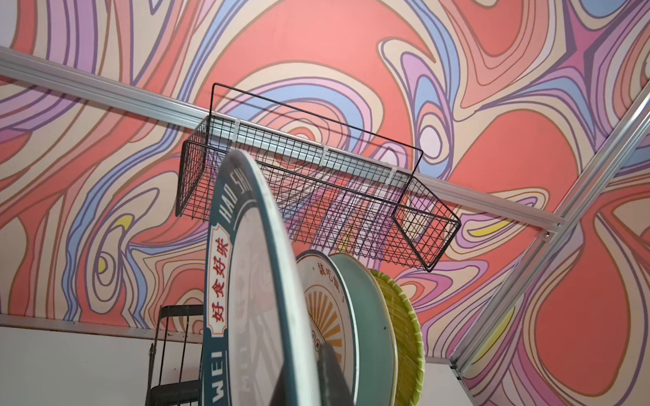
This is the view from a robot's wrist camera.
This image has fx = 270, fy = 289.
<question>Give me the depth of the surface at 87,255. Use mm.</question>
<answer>Around 484 mm.</answer>
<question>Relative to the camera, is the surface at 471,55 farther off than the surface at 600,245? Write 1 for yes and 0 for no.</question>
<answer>0</answer>
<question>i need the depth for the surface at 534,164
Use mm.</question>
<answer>It's about 602 mm away.</answer>
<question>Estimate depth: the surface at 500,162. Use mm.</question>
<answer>Maybe 588 mm.</answer>
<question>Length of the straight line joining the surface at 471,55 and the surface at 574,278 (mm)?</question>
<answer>They're about 501 mm apart.</answer>
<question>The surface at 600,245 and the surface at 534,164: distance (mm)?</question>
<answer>199 mm or so.</answer>
